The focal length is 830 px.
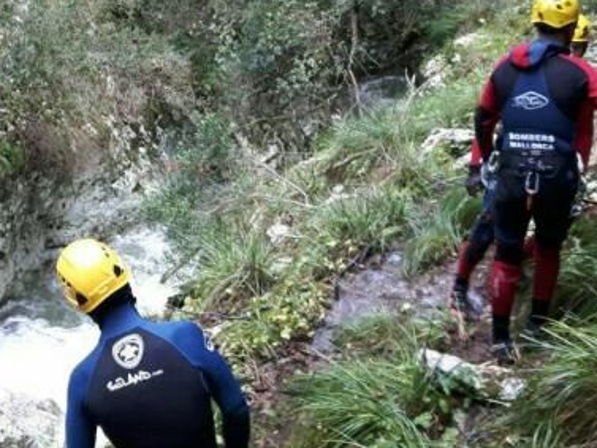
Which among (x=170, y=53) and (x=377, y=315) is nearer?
(x=377, y=315)

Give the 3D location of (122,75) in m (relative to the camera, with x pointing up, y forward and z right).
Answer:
(1.83, 9.87, -2.15)

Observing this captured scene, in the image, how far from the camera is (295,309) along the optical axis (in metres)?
5.98

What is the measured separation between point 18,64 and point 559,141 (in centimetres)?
591

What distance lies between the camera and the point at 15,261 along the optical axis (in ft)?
28.1

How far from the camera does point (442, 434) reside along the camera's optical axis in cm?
431

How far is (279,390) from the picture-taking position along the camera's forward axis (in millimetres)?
5273

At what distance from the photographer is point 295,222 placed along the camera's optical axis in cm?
739

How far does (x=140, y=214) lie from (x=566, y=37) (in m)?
6.07

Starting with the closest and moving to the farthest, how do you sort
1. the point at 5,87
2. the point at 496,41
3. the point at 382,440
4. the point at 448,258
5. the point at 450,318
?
the point at 382,440, the point at 450,318, the point at 448,258, the point at 5,87, the point at 496,41

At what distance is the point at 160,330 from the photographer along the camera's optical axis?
2.80 metres

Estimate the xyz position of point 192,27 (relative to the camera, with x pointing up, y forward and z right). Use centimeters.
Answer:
(275, 1139, -148)

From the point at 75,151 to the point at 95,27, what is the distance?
5.92 feet

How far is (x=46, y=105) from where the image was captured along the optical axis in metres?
8.66

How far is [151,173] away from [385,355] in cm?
571

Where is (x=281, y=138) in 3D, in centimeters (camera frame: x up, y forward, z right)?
(114, 1103, -25)

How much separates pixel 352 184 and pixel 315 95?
3.31 metres

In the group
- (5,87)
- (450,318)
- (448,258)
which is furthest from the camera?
(5,87)

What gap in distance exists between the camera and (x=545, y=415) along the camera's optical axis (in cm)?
409

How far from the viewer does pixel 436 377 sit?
447 cm

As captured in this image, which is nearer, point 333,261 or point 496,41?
point 333,261

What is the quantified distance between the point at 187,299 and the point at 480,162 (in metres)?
2.91

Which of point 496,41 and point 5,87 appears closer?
point 5,87
